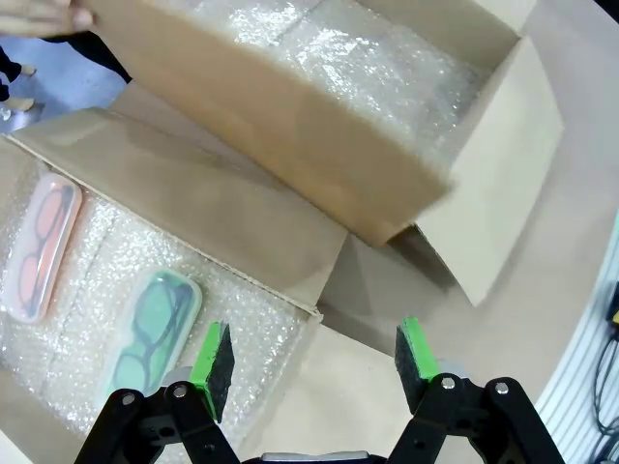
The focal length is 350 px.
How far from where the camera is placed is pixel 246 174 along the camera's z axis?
0.324 m

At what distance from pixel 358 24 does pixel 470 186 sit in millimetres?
234

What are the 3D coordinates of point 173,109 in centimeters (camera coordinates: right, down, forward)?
(-14.7, -13.8, 34.5)

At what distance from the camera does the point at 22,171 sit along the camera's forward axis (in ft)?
0.944

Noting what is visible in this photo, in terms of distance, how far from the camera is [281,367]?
0.308 meters

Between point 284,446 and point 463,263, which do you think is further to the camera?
point 284,446

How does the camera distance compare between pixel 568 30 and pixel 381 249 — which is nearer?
pixel 381 249

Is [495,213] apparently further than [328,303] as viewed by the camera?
No

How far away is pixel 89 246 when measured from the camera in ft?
1.070

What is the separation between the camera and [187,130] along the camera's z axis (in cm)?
34.2

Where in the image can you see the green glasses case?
[154, 330]

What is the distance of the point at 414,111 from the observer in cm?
32.5

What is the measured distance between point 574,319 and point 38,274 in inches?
23.39

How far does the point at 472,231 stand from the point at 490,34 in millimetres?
213

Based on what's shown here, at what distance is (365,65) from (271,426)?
0.373 metres

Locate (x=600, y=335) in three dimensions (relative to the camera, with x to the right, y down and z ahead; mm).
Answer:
(515, 175, 448)

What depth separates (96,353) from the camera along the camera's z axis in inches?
12.10

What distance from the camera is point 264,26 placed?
332 millimetres
